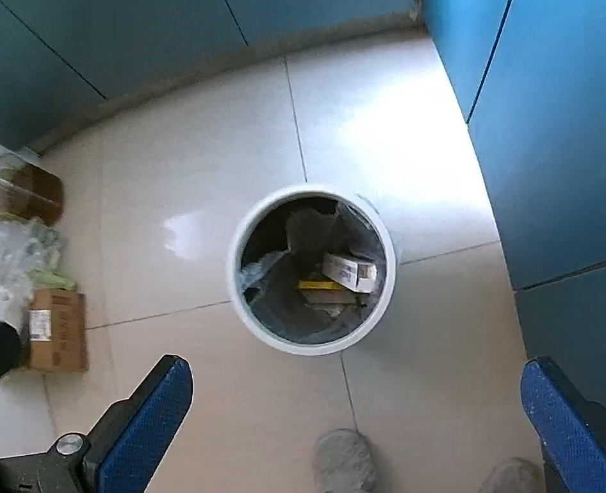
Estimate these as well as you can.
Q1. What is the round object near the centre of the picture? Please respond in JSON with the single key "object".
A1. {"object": "white trash bin"}

Q2. does the camera sit more than 50 cm from the point near 23,192
(yes/no)
A2. yes

Q3. Which of these is closer to the viewer: pixel 312,129 or pixel 374,476?
A3. pixel 374,476

Q4. From where the camera is, is the brown cardboard box near 58,333 the more distant one compared to the white carton near 351,272? (yes/no)
A4. yes

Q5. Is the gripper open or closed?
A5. The gripper is open.

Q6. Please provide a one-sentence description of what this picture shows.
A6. The picture shows a downward view of a tiled floor with a round, lined bin holding some discarded items, surrounded by blue panels, a few boxes and bags at the left, and two gripper fingers in the foreground.

Q7. Please tell me whether the white round trash bin near 239,272 or pixel 274,120 is farther from the camera.
A7. pixel 274,120

